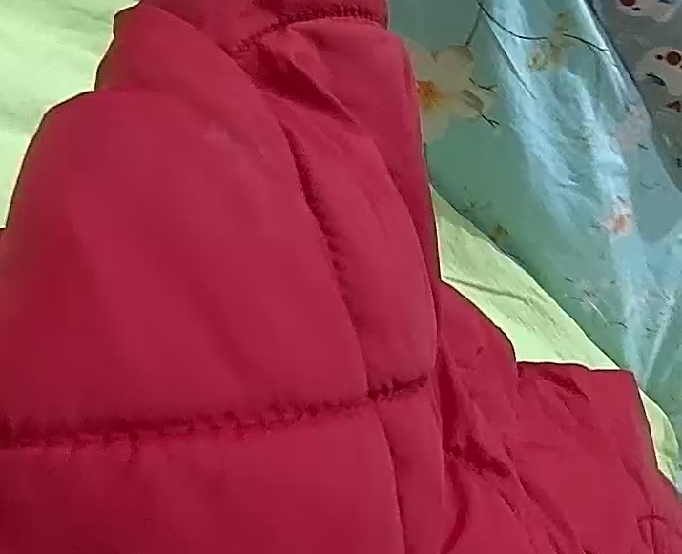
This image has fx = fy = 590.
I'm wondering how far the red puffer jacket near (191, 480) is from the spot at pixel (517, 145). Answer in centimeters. 55.6cm
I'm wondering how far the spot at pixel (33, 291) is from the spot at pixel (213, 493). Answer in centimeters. 3.4cm
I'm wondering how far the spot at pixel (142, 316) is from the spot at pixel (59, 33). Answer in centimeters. 38.5cm
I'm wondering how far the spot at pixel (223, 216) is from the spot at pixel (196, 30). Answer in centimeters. 4.8cm
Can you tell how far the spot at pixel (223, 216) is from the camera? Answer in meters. 0.080m
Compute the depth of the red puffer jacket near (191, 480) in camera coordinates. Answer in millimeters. 61mm
